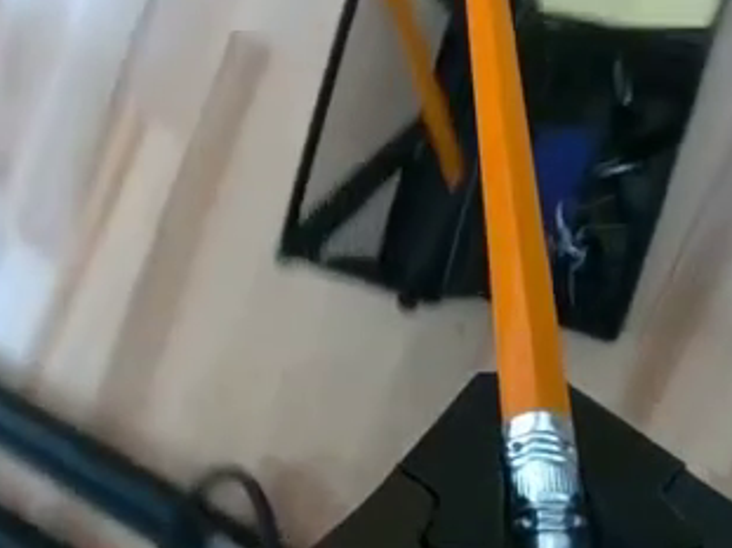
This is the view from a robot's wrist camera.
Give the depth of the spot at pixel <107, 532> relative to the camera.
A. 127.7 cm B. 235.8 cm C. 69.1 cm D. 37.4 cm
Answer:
D
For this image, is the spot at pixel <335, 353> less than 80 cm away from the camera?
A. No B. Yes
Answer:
B
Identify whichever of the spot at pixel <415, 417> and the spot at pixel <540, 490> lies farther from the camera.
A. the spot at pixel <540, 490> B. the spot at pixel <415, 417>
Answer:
B
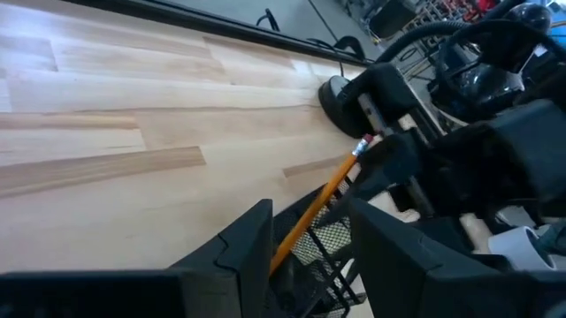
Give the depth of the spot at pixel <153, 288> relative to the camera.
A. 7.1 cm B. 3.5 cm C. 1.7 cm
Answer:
B
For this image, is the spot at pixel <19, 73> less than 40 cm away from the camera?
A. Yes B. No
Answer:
A
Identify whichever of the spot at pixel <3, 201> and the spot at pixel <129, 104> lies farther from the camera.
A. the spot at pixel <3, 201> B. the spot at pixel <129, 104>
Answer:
B
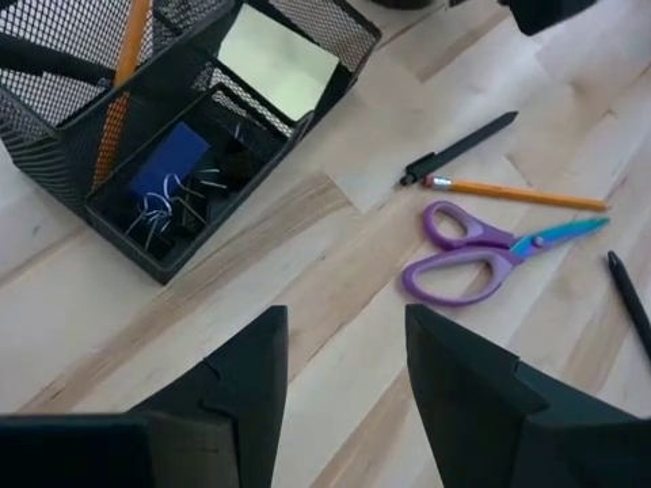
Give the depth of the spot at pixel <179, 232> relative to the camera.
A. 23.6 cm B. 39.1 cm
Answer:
A
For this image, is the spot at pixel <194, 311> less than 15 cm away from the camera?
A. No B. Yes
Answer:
A
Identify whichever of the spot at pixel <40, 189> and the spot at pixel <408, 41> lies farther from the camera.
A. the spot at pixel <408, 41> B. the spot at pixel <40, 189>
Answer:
A
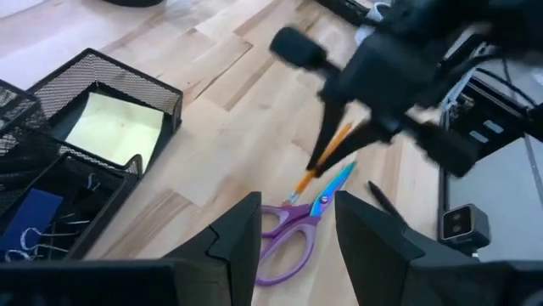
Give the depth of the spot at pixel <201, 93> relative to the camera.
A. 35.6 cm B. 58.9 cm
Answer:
A
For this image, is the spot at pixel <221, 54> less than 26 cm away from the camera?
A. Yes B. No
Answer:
B
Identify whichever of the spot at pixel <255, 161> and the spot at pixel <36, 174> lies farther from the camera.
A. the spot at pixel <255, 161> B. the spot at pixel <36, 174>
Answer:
A
